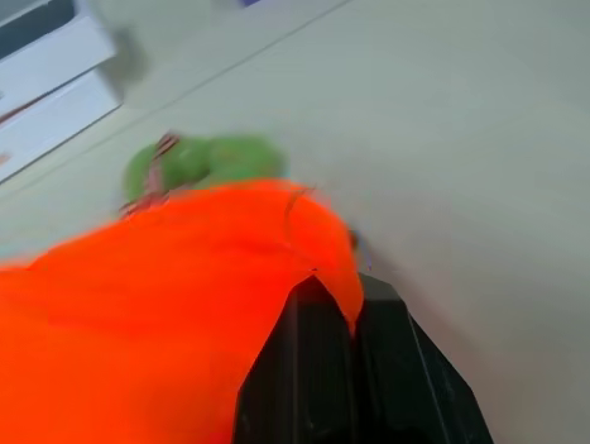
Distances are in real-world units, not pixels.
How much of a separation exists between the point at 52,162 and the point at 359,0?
222 millimetres

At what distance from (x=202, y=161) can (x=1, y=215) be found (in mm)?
150

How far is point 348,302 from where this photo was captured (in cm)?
7.5

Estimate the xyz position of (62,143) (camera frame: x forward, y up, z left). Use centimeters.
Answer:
(33.7, 5.3, 15.7)

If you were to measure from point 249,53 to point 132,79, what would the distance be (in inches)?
3.82

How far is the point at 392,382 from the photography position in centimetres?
6.3

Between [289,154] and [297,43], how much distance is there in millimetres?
108

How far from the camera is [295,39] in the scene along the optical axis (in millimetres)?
318

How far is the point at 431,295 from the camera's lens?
158 mm

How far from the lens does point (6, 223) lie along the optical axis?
0.959 ft

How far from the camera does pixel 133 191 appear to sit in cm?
25.2

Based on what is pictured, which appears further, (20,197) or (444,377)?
(20,197)

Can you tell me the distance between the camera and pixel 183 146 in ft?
0.809

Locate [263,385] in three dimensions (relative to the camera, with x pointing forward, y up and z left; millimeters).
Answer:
(64, -21, 4)

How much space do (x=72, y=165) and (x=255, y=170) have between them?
0.144 m

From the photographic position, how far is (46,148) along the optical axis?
33.2 cm

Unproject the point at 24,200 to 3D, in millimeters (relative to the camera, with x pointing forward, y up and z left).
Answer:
(302, 13, 165)

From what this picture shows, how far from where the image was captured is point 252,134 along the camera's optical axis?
26.2 cm

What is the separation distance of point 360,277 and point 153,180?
17.7 cm
